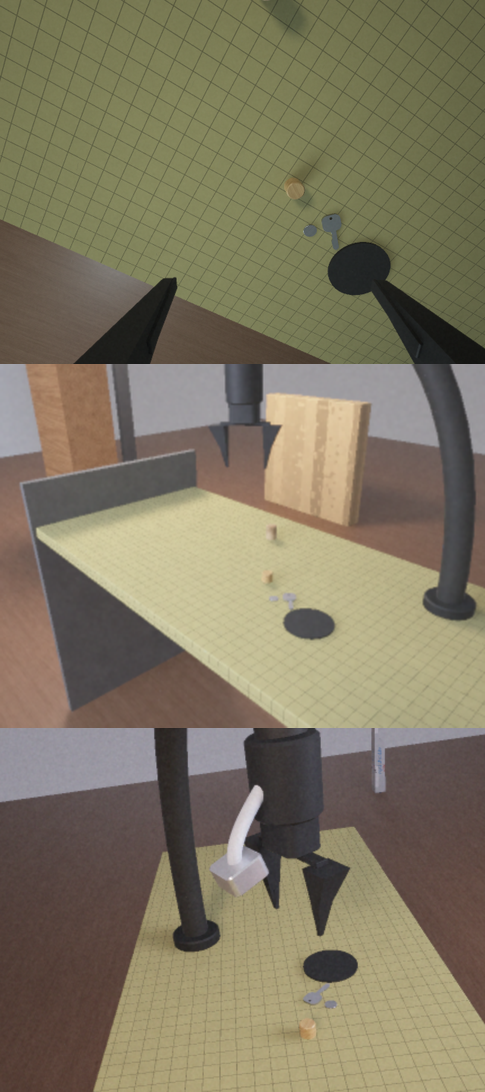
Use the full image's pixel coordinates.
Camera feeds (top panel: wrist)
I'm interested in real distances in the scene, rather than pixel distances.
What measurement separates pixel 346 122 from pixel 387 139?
57 millimetres

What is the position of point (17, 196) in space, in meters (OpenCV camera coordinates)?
(-0.291, 0.018, 0.316)

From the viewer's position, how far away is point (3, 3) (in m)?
0.251

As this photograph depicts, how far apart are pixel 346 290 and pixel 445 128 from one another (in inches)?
10.00

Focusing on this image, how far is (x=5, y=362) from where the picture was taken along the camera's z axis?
1289 millimetres

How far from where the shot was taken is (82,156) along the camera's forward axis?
30.2 centimetres

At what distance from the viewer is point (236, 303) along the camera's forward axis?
1.234 feet

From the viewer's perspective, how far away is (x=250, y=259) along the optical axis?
35.2 centimetres

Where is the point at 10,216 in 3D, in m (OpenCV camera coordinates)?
(-0.309, 0.046, 0.325)

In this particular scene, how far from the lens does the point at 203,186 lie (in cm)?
31.6

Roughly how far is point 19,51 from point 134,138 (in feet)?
0.475

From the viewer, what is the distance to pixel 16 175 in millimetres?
308

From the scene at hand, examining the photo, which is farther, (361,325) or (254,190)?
(361,325)

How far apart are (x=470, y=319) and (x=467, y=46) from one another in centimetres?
40.9

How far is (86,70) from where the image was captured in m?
0.271

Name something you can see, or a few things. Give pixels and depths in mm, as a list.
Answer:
- key [332, 227]: 334 mm
- cylinder [294, 188]: 297 mm
- coaster [357, 268]: 355 mm
- coin [310, 230]: 337 mm

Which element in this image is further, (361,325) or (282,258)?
(361,325)

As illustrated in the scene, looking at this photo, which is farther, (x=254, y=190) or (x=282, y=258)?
(x=282, y=258)
